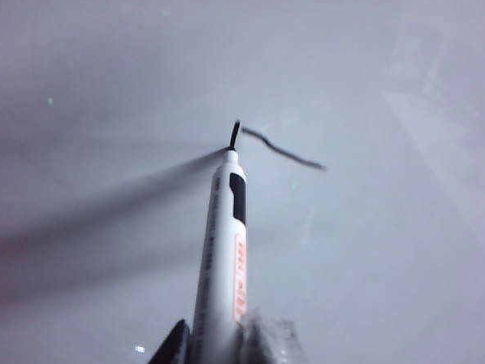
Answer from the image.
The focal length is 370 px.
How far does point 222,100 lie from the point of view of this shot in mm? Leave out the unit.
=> 171
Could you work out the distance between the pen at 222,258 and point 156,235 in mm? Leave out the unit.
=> 124
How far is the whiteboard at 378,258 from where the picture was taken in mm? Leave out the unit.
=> 193
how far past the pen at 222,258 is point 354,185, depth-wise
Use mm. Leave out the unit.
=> 73
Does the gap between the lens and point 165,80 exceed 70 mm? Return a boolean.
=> true
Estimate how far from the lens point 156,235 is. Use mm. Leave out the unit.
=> 218
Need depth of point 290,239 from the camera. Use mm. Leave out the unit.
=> 199
